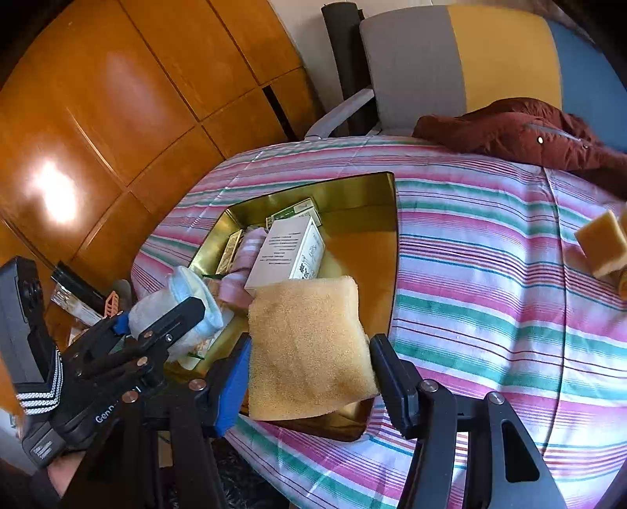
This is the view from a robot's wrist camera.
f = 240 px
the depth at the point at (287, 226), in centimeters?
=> Approx. 26.1 cm
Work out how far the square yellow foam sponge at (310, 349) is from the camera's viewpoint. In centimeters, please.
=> Approx. 9.6 cm
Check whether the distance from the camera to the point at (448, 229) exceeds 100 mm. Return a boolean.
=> True
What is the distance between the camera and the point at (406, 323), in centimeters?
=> Approx. 19.9 cm
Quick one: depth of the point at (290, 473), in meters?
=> Approx. 0.155 m
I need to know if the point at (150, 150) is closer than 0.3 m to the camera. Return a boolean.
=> False
